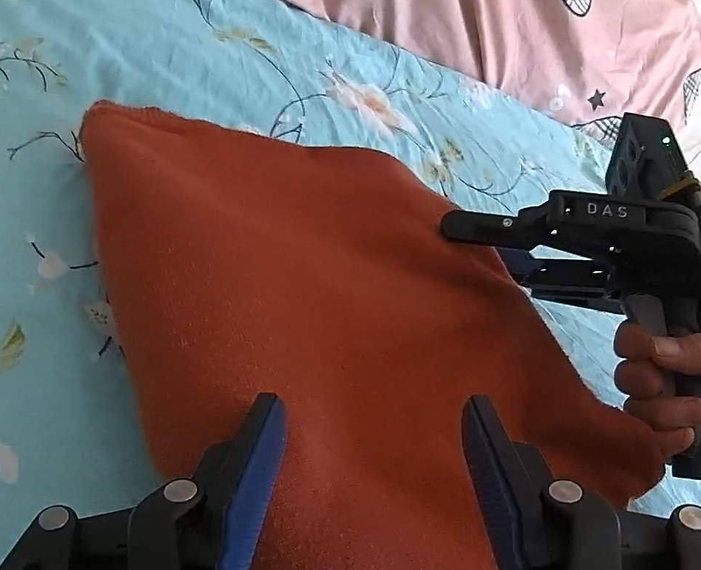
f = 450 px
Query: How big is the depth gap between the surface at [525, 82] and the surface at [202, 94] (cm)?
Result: 30.7 centimetres
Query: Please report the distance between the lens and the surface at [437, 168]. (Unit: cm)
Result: 45.1 centimetres
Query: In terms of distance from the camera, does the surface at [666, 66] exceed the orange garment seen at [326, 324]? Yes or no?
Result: Yes
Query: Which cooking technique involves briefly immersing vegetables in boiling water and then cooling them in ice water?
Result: Blanching.
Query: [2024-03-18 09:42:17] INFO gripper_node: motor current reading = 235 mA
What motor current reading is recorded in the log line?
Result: The recorded motor current reading is 235 mA.
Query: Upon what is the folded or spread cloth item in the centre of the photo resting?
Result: A light blue floral sheet.
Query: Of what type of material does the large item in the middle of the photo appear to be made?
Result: It appears to be made of a soft, fuzzy fabric, such as fleece or knit.
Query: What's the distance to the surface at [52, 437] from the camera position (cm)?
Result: 14.2 centimetres
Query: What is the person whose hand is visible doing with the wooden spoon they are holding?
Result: It is a black gripper device, not a spoon.
